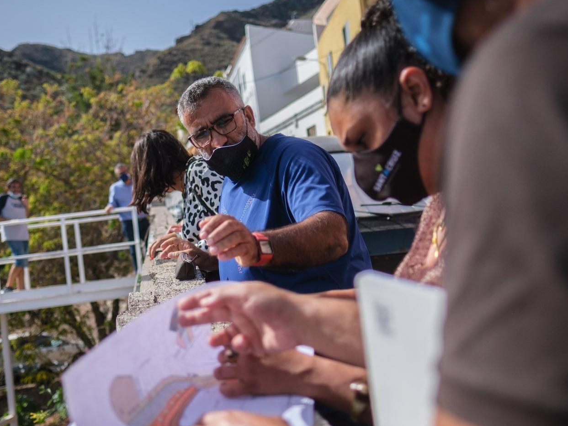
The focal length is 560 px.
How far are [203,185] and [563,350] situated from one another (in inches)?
133

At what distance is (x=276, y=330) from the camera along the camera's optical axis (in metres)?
1.34

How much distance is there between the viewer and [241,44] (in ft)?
119

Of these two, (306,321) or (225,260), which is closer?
(306,321)

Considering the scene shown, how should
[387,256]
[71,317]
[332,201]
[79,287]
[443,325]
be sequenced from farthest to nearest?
1. [71,317]
2. [79,287]
3. [387,256]
4. [332,201]
5. [443,325]

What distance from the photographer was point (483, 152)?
60cm

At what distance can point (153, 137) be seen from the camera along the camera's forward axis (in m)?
4.68

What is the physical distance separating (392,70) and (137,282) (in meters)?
4.89

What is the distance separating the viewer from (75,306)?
14.9 m

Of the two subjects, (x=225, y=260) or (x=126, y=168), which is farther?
(x=126, y=168)

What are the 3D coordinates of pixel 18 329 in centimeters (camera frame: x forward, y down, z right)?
(1512, 322, -735)

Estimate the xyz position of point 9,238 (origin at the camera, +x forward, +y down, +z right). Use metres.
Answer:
(10.12, 0.48, -5.09)

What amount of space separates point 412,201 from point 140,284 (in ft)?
11.7

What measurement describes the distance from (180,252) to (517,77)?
280cm

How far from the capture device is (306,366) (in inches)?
56.6

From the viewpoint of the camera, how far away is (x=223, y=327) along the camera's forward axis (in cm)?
218

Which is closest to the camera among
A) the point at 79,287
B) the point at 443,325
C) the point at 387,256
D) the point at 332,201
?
the point at 443,325

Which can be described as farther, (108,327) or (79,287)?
(108,327)

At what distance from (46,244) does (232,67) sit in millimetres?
28431

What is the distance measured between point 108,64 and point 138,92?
1835cm

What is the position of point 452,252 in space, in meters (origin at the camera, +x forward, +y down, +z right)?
(0.66, 0.05, 0.19)

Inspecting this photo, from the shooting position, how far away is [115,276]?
14.5 metres

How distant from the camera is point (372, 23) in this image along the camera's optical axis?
151cm
